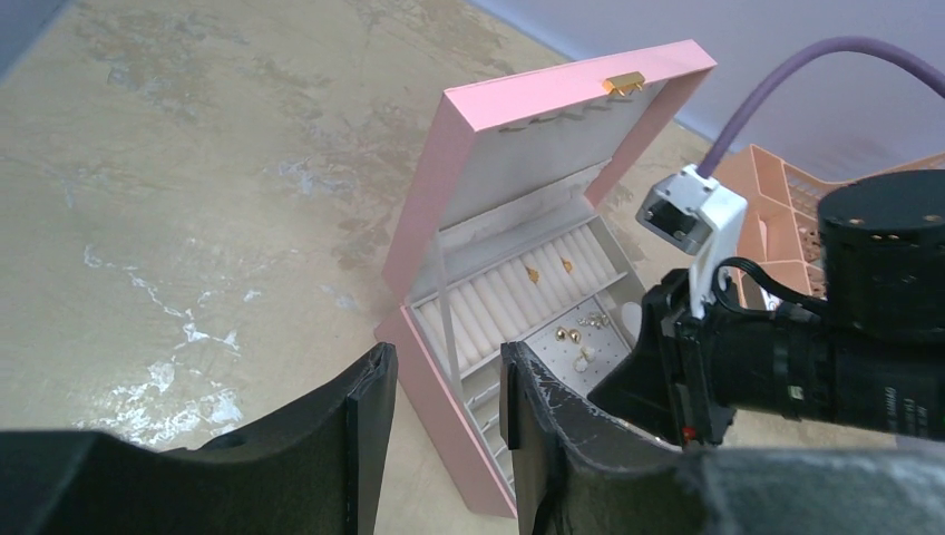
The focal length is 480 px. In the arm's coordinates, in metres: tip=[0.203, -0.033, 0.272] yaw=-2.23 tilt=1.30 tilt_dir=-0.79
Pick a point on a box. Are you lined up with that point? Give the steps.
Box: at (509, 270)
Spot straight below the gripper: (321, 436)
Error right in the picture ~ 0.128 m
Error up in the picture ~ 0.136 m
Picture right, in the arm's axes = (cos(yaw), sin(yaw)) = (cos(-2.23), sin(-2.23)) = (-0.612, -0.790)
Picture up, in the arm's axes = (-sin(yaw), cos(yaw)) = (0.790, -0.612)
Move = error right * picture right + error up * picture up = 0.128 * (-0.612, -0.790) + 0.136 * (0.790, -0.612) = (0.029, -0.184) m
Goal = tip + move = (0.203, -0.033) + (0.029, -0.184) = (0.232, -0.217) m
Length of the move = sqrt(0.029**2 + (-0.184)**2) = 0.186 m
Lined up (within 0.02 m)? 0.186 >= 0.02, so no
